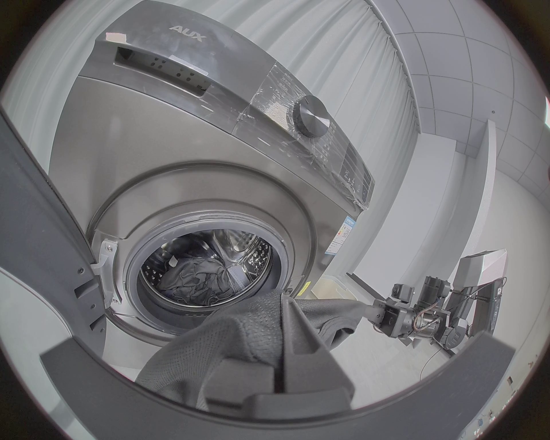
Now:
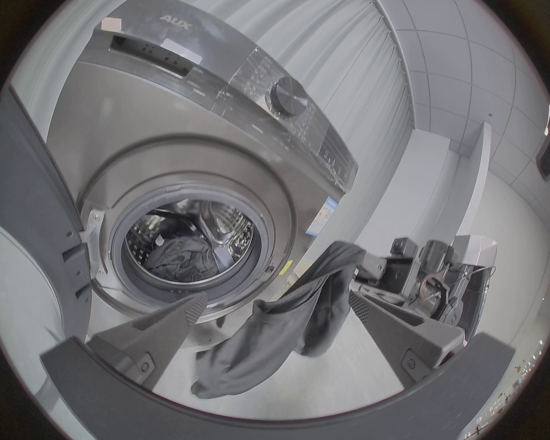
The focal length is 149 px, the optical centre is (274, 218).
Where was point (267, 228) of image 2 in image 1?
[288, 252]
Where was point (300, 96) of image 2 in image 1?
[323, 115]
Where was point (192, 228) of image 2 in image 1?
[205, 247]
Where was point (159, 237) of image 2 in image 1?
[172, 258]
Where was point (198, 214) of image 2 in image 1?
[211, 234]
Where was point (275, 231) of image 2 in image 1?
[295, 254]
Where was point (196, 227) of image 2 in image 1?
[209, 246]
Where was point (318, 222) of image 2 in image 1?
[337, 241]
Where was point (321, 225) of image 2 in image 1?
[340, 243]
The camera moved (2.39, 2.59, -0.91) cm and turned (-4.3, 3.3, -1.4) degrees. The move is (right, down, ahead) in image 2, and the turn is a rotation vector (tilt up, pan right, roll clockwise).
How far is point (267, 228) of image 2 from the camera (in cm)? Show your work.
In image 1: (288, 252)
Lens distortion: small
With the camera's turn undone = (288, 252) rotated by (4.3, -3.3, 1.4) degrees = (279, 241)
Shift in y = 241 − 228 = 13 px
Pixels from centre = 241 − 218 = 23 px
Depth = (focal length × move down − pixels from centre × move ahead) ÷ shift = (149 × 2.59 − 23 × (-0.91)) ÷ 13 = (385.91 − (-20.93)) ÷ 13 = 406.84 ÷ 13 = 31.3 cm
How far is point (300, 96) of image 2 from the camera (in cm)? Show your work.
In image 1: (323, 115)
Lens distortion: too large to triangulate
Estimated depth ≈ 18.5 cm
